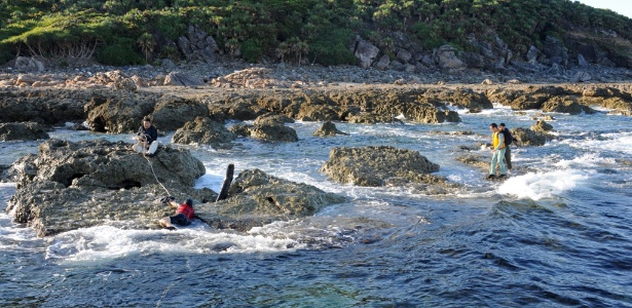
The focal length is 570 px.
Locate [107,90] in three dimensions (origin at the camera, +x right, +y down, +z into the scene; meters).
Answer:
(-12.62, -3.82, 34.59)

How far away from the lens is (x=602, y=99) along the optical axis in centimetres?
4084

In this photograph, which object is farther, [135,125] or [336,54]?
[336,54]

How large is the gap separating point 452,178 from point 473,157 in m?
3.09

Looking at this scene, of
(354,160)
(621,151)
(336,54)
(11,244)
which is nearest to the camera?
(11,244)

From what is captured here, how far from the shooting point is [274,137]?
24.1 meters

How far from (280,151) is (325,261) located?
12.3 m

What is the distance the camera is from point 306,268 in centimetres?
944

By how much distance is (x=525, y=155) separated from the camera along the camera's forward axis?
21.2 m

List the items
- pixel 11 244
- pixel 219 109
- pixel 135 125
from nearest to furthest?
pixel 11 244 < pixel 135 125 < pixel 219 109

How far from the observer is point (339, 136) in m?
26.2

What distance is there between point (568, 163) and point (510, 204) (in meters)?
7.35

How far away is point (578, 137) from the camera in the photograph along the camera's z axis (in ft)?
84.7

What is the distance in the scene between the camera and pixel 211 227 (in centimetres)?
1123

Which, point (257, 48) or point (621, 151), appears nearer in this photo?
point (621, 151)

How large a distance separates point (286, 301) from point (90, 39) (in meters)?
50.5

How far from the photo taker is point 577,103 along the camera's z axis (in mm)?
37094

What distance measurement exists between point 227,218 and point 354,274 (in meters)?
3.44

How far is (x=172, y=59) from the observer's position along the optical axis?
179ft

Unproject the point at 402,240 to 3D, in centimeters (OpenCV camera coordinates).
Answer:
(164, 165, 1090)

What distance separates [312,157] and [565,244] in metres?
10.9

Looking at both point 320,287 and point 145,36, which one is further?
point 145,36

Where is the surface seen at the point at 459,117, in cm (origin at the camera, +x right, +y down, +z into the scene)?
(841, -213, 3344)
